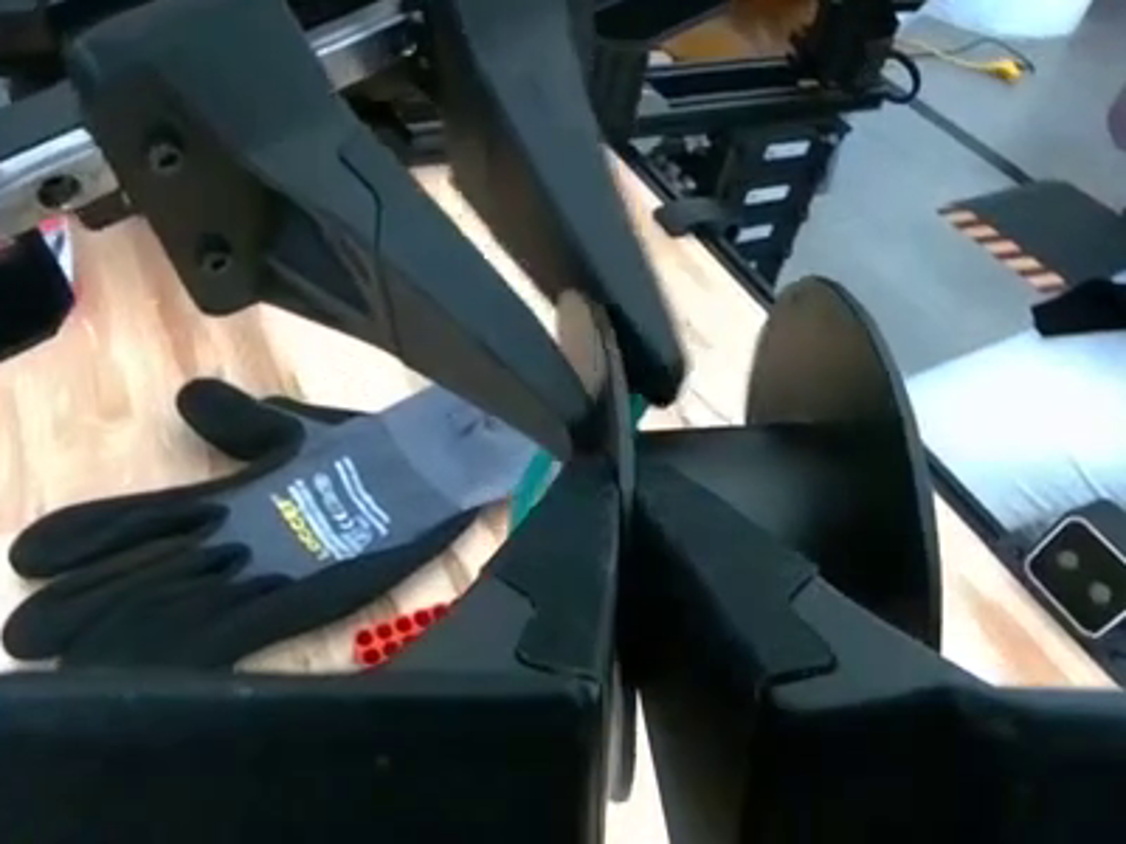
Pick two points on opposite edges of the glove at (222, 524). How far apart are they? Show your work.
Actual size ≈ 17.3 cm
Edges: (34, 520), (462, 530)
Size in the image = √((462 − 34)² + (530 − 520)²) = 428 px
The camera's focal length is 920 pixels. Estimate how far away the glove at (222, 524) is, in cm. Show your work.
Depth = focal length × actual size ÷ size in the image = 920 × 17.3 ÷ 428 = 37.2 cm
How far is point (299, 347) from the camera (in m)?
0.480
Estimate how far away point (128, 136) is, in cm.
12.4
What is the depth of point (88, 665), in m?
0.330
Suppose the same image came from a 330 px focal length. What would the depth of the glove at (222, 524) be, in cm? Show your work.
Depth = focal length × actual size ÷ size in the image = 330 × 17.3 ÷ 428 = 13.3 cm
